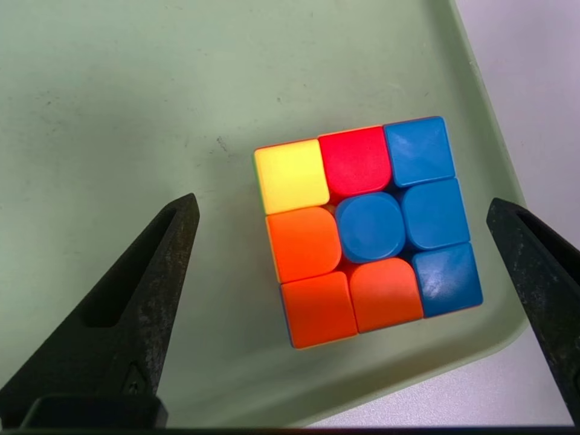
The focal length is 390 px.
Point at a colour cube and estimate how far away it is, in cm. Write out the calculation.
Location: (370, 232)
Edge pixels: (346, 130), (388, 326)
Size in pixels = √((388 - 346)² + (326 - 130)²) = 200 px
Real size ≈ 5.5 cm
Depth = focal length · real size / size in pixels = 390 · 5.5 / 200 = 10.7 cm
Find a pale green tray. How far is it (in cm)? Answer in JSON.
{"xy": [77, 120], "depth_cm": 15.5}
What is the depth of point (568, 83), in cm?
17.8
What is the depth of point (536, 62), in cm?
17.7
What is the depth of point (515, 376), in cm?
16.7
